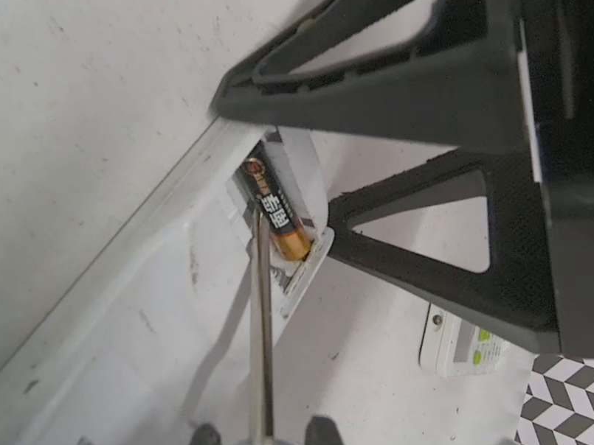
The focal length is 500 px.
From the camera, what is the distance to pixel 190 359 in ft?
0.404

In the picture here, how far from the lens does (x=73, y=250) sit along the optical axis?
0.103 metres

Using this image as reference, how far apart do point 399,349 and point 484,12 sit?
208mm

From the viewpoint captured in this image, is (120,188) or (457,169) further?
(457,169)

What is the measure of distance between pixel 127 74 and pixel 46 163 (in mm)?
27

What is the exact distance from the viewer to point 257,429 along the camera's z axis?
3.51 inches

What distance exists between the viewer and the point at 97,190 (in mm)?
105

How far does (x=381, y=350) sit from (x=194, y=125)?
0.537 ft

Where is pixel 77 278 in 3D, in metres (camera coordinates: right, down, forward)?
(-0.048, 0.012, 0.104)

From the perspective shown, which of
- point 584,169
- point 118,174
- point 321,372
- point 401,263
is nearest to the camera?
point 584,169

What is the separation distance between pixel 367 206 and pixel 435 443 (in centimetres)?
23.0

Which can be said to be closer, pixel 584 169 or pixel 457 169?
pixel 584 169

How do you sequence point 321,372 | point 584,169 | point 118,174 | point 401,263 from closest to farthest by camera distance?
point 584,169 < point 118,174 < point 401,263 < point 321,372

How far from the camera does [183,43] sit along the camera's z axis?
0.388 feet

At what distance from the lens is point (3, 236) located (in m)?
0.090

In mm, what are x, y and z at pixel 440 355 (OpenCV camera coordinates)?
(79, 68, 297)

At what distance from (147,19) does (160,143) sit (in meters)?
0.028

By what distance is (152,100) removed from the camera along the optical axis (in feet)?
0.372

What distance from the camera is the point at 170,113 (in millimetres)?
119

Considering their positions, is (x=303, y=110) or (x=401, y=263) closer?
(x=303, y=110)

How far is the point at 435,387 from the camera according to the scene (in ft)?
1.065

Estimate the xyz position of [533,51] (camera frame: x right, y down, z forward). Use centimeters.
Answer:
(4.1, -2.9, 9.0)

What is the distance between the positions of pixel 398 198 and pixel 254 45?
0.209 ft
